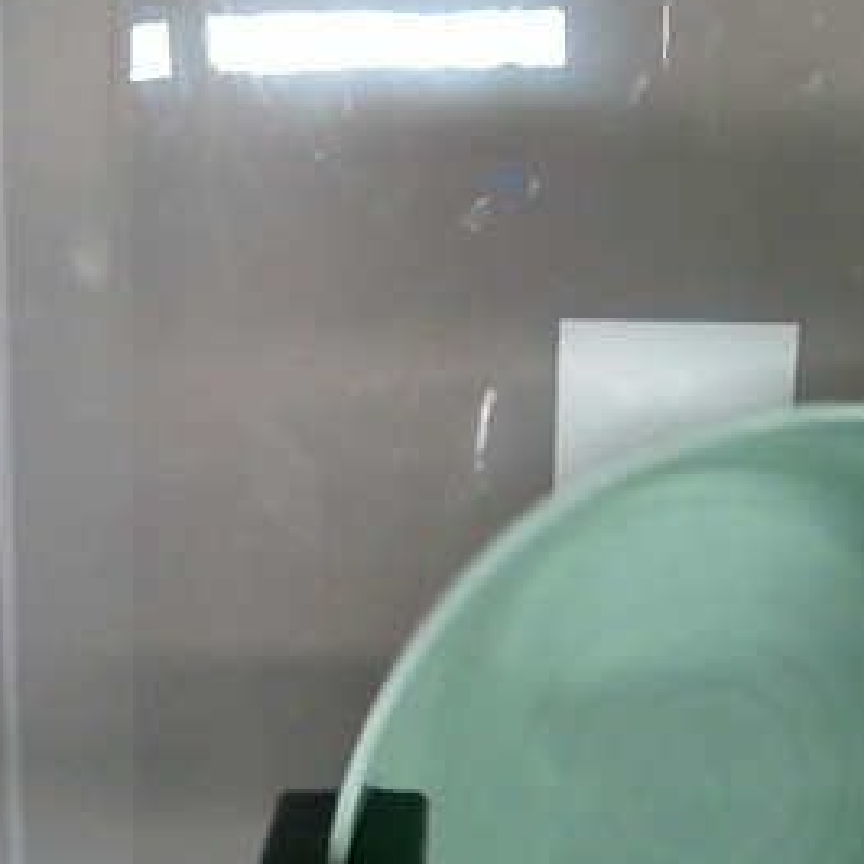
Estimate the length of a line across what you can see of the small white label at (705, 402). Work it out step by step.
Actual span ≈ 3.4 cm
Endpoints: (560, 402), (787, 402)
Span in pixels = 787 - 560 = 227 px
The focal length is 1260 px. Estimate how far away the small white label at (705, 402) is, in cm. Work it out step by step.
Distance from the camera = focal length * actual span / span in pixels = 1260 * 3.4 / 227 = 18.9 cm
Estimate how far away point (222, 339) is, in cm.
19.4
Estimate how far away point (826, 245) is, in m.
0.183
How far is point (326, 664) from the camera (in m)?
0.204
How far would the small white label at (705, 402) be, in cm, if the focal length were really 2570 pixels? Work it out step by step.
Distance from the camera = focal length * actual span / span in pixels = 2570 * 3.4 / 227 = 38.5 cm
